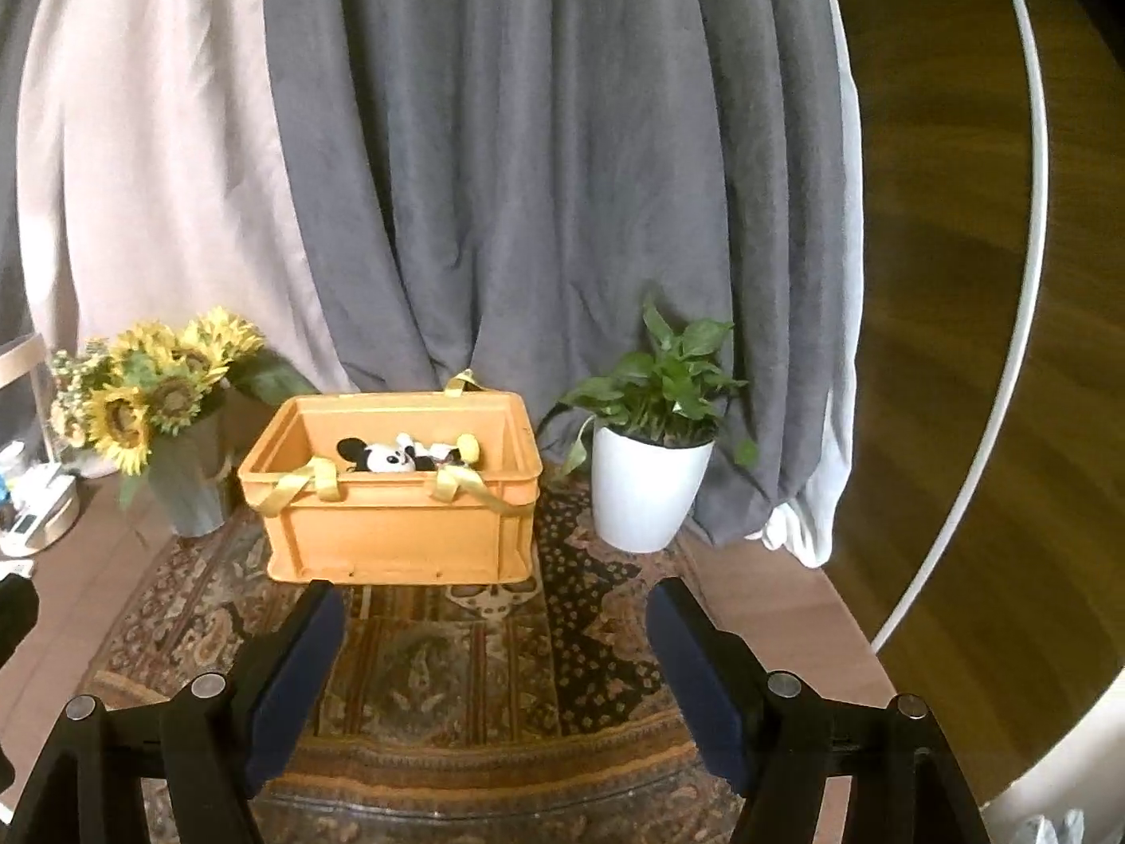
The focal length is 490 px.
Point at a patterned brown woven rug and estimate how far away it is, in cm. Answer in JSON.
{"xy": [456, 678], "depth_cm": 40.4}
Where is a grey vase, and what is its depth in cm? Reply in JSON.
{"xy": [192, 486], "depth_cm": 50.5}
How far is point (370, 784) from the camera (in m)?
0.304
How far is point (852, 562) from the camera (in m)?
0.477
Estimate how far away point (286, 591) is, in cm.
48.0
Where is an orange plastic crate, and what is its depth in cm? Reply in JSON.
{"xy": [401, 531], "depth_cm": 47.4}
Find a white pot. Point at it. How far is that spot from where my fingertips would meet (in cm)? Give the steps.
Where the fingertips would meet: at (504, 583), depth ≈ 12.9 cm
White pot: at (648, 479), depth ≈ 50.4 cm
Ahead = object depth - fingertip depth = 50.4 - 12.9 = 37.5 cm
Right of the fingertips ≈ 15.5 cm
Down from the fingertips ≈ -0.4 cm
Straight-line distance = √(ahead² + right² + down²) = √(37.5² + 15.5² + (-0.4)²) = 40.6 cm
